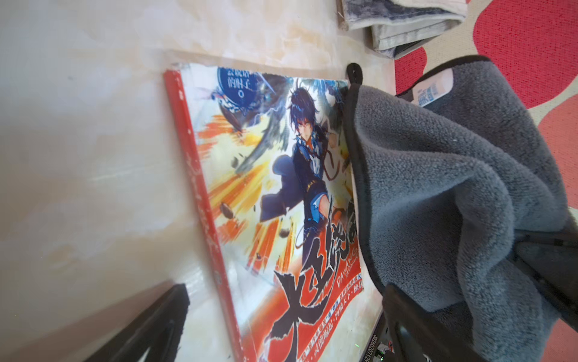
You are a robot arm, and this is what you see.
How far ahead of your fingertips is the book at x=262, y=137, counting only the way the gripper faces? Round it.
6 cm
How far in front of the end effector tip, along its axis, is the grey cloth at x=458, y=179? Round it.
5 cm
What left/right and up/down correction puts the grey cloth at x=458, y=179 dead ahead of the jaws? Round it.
right 11 cm, up 3 cm
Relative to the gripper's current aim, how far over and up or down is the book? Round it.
left 1 cm, up 5 cm
